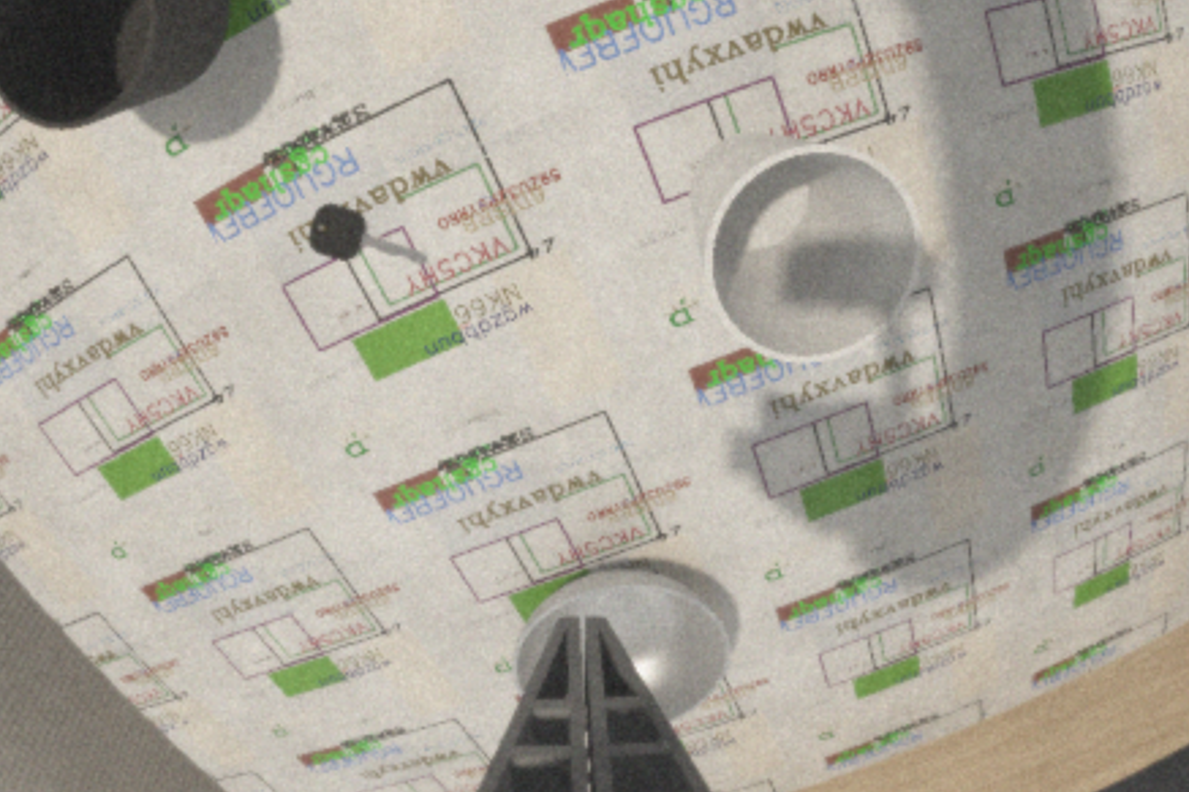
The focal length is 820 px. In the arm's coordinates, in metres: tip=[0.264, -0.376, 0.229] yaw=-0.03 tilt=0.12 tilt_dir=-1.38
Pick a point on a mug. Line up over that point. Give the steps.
Mug: pixel (96, 12)
Going straight down, the gripper lands at: (544, 198)
Offset right in the image ≈ -0.213 m
Offset up in the image ≈ 0.114 m
Image right, in the arm's axes = (cos(yaw), sin(yaw)) = (cos(-0.03), sin(-0.03)) = (1.000, -0.030)
Image up, in the arm's axes = (-sin(yaw), cos(yaw)) = (0.030, 1.000)
Move = offset right * image right + offset up * image up = -0.213 * (1.000, -0.030) + 0.114 * (0.030, 1.000) = (-0.210, 0.120) m
New position = tip + move = (0.264, -0.376) + (-0.210, 0.120) = (0.054, -0.256) m
Distance to move = sqrt((-0.210)^2 + 0.120^2) = 0.242 m
Lined up already (within 0.02 m)? 0.242 >= 0.02, so no
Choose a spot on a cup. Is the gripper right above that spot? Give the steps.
Cup: pixel (804, 243)
Going straight down, the gripper lands at: (544, 198)
Offset right in the image ≈ 0.124 m
Offset up in the image ≈ -0.016 m
Image right, in the arm's axes = (cos(yaw), sin(yaw)) = (cos(-0.03), sin(-0.03)) = (1.000, -0.030)
Image up, in the arm's axes = (-sin(yaw), cos(yaw)) = (0.030, 1.000)
Move = offset right * image right + offset up * image up = 0.124 * (1.000, -0.030) + (-0.016) * (0.030, 1.000) = (0.124, -0.020) m
New position = tip + move = (0.264, -0.376) + (0.124, -0.020) = (0.388, -0.396) m
Distance to move = sqrt(0.124^2 + (-0.020)^2) = 0.126 m
Lined up (within 0.02 m)? 0.126 >= 0.02, so no
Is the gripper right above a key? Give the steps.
Key: pixel (349, 235)
Going straight down, the gripper lands at: (544, 198)
Offset right in the image ≈ -0.095 m
Offset up in the image ≈ -0.013 m
Image right, in the arm's axes = (cos(yaw), sin(yaw)) = (cos(-0.03), sin(-0.03)) = (1.000, -0.030)
Image up, in the arm's axes = (-sin(yaw), cos(yaw)) = (0.030, 1.000)
Move = offset right * image right + offset up * image up = -0.095 * (1.000, -0.030) + (-0.013) * (0.030, 1.000) = (-0.095, -0.010) m
New position = tip + move = (0.264, -0.376) + (-0.095, -0.010) = (0.169, -0.386) m
Distance to move = sqrt((-0.095)^2 + (-0.010)^2) = 0.096 m
Lined up (within 0.02 m)? 0.096 >= 0.02, so no
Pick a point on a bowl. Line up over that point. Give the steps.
Bowl: pixel (648, 632)
Going straight down, the gripper lands at: (544, 198)
Offset right in the image ≈ 0.061 m
Offset up in the image ≈ -0.279 m
Image right, in the arm's axes = (cos(yaw), sin(yaw)) = (cos(-0.03), sin(-0.03)) = (1.000, -0.030)
Image up, in the arm's axes = (-sin(yaw), cos(yaw)) = (0.030, 1.000)
Move = offset right * image right + offset up * image up = 0.061 * (1.000, -0.030) + (-0.279) * (0.030, 1.000) = (0.053, -0.281) m
New position = tip + move = (0.264, -0.376) + (0.053, -0.281) = (0.317, -0.657) m
Distance to move = sqrt(0.053^2 + (-0.281)^2) = 0.286 m
Lined up already (within 0.02 m)? 0.286 >= 0.02, so no
